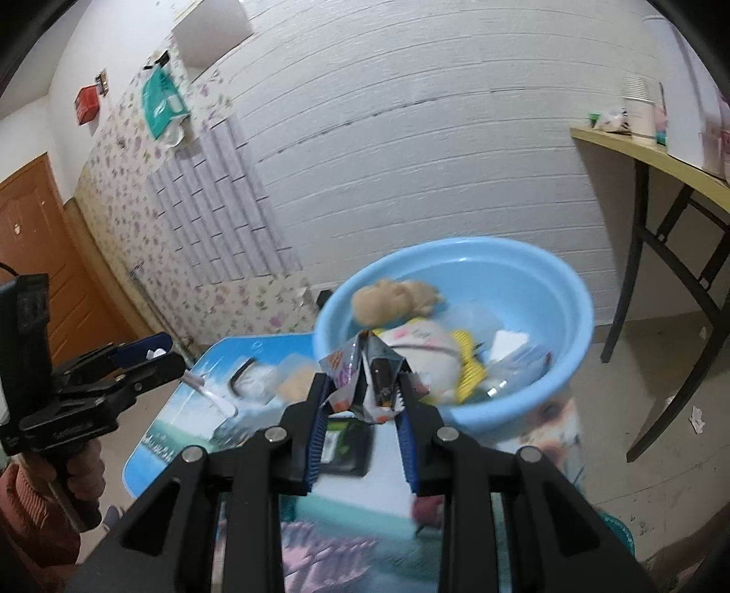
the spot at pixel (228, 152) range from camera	72.7 cm
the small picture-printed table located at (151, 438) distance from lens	32.4 cm
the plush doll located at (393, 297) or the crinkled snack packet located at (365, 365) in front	the crinkled snack packet
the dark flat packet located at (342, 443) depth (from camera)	22.8 cm
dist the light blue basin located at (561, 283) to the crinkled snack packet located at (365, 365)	21.6 cm
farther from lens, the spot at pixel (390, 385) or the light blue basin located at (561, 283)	the light blue basin located at (561, 283)
